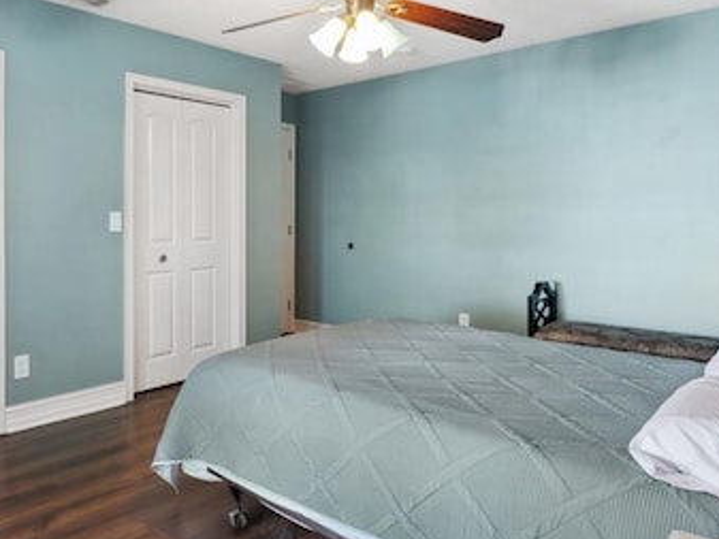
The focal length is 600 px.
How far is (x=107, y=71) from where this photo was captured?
11.2 feet

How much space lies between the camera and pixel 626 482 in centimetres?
153

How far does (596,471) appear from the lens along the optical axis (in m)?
1.56

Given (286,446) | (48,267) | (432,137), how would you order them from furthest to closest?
(432,137), (48,267), (286,446)

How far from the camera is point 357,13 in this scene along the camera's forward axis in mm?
2317

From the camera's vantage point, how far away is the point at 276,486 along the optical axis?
203cm

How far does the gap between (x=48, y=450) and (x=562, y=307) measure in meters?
3.41

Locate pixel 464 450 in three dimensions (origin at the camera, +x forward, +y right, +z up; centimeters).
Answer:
(171, 26, -48)

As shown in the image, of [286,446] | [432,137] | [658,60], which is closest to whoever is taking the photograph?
[286,446]

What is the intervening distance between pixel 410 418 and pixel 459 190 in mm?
3246

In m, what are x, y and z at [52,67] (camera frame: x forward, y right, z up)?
(3.14, -1.77, 1.17)

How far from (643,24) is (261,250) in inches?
118

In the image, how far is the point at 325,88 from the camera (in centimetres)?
550

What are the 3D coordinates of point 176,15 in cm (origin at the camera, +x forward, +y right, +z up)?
(339, -112, 154)

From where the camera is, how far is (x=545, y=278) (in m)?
4.53

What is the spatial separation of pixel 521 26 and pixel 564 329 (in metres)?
1.97

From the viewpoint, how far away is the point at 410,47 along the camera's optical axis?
4.31 m

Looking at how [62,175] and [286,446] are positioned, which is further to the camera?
[62,175]

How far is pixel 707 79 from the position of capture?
3839mm

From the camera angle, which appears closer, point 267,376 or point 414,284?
point 267,376

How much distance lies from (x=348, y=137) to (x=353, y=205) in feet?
2.05

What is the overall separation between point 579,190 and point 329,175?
219cm

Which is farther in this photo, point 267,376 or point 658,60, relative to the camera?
point 658,60
